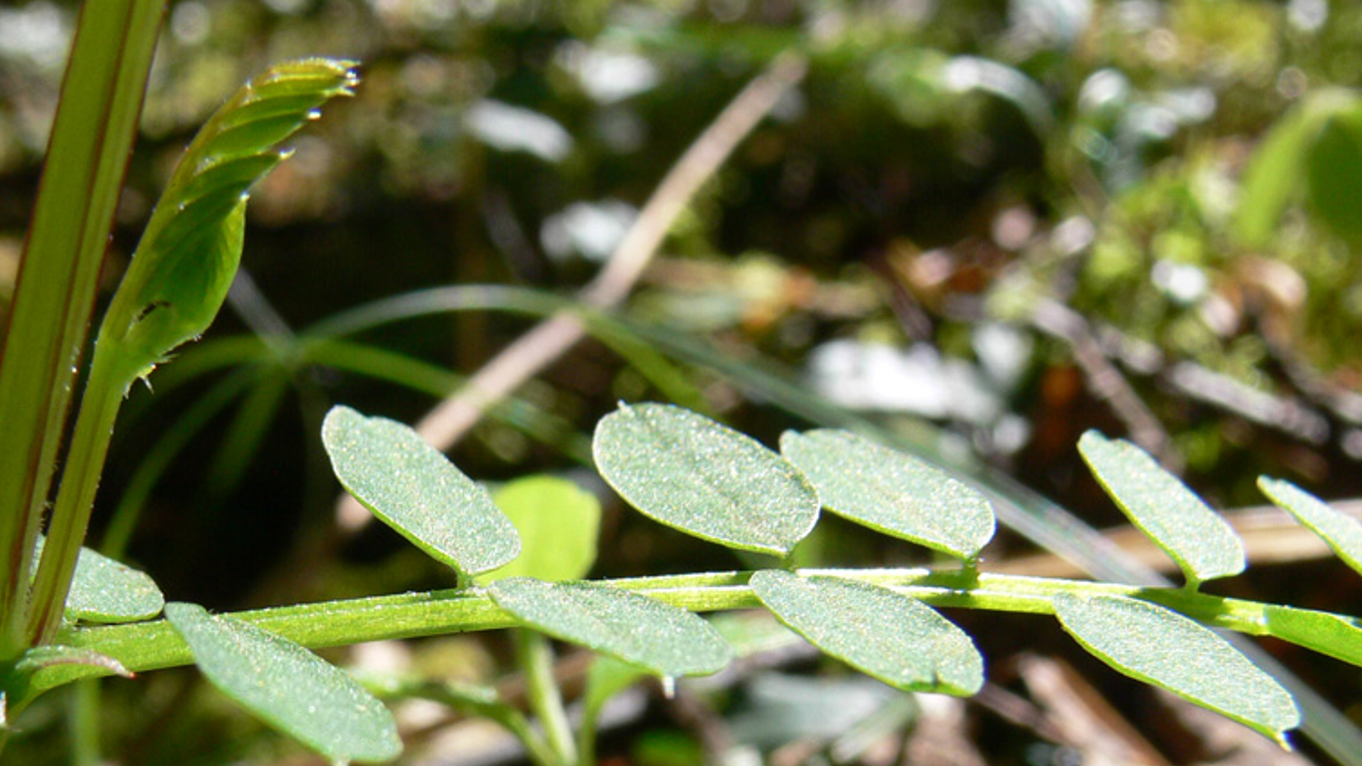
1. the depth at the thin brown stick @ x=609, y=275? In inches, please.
7.4 inches
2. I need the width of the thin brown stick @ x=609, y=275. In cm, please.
0.4 centimetres
